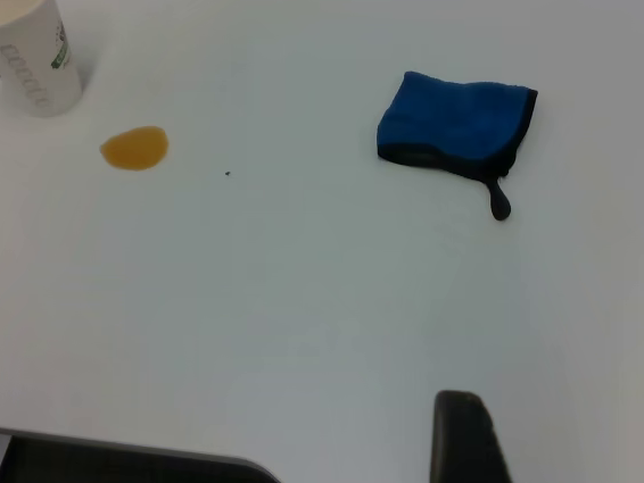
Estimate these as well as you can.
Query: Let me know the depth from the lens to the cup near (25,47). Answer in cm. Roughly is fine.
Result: 56 cm
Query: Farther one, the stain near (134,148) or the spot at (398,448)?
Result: the stain near (134,148)
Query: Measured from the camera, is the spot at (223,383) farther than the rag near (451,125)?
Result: nope
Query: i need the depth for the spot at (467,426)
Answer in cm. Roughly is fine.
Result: 11 cm
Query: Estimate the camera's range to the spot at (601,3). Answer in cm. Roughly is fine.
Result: 69 cm
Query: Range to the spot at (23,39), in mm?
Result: 554 mm
